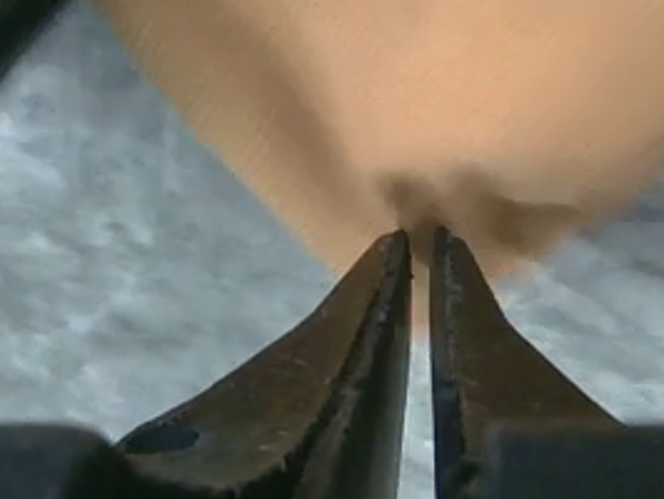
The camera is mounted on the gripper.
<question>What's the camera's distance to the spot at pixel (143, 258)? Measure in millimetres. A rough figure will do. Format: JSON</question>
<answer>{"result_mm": 237}</answer>
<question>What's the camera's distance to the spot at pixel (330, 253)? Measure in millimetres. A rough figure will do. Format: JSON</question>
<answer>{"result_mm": 165}</answer>
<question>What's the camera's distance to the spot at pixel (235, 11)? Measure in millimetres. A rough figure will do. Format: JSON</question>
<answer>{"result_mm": 148}</answer>
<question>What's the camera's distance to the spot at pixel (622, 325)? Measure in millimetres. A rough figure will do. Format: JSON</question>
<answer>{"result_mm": 160}</answer>
